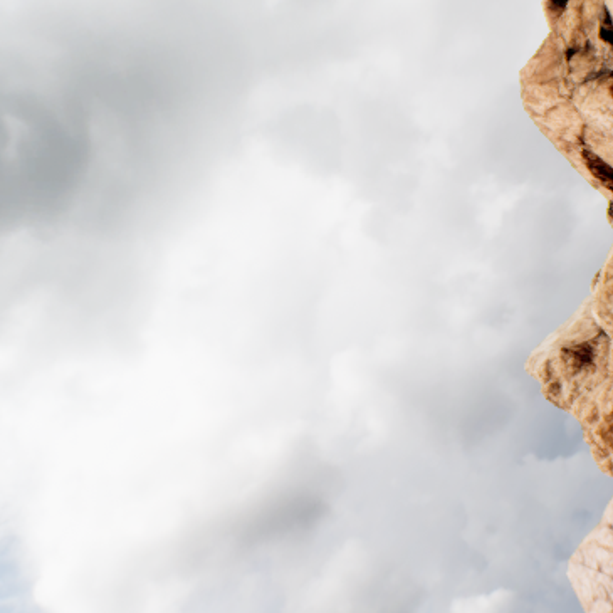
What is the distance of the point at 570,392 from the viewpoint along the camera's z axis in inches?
3088

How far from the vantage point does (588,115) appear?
59.4ft

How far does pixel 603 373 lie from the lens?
7453 cm

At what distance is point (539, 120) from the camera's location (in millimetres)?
22684

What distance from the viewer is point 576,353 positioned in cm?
7813

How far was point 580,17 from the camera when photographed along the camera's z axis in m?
21.3

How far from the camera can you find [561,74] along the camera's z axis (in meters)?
21.0

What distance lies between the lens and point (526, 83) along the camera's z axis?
895 inches
